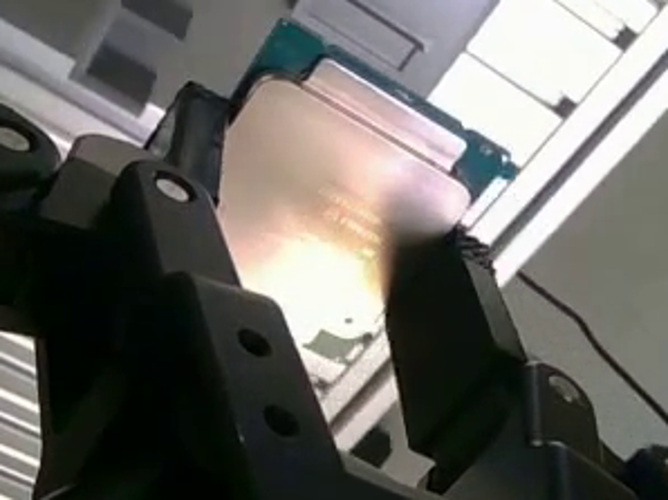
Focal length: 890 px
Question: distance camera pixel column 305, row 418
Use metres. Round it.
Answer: 0.08 m

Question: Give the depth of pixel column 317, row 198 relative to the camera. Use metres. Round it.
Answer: 0.14 m

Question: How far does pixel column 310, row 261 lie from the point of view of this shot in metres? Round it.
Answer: 0.15 m

